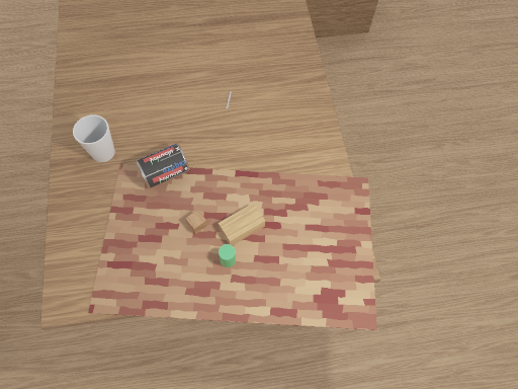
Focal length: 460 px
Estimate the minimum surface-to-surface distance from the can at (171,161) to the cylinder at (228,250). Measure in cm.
22.1
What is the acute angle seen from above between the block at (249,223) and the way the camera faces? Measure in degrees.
55
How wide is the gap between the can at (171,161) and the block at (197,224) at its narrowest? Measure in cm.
10.6
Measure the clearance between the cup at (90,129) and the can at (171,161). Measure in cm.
8.0
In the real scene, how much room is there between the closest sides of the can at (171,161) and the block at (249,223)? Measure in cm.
16.1
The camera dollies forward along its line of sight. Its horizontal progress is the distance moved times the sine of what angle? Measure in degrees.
26
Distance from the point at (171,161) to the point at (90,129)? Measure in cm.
22.9
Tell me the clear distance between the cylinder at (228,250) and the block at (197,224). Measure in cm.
7.9
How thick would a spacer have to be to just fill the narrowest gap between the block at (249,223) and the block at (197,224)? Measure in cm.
2.9
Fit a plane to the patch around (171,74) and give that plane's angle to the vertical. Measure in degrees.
90
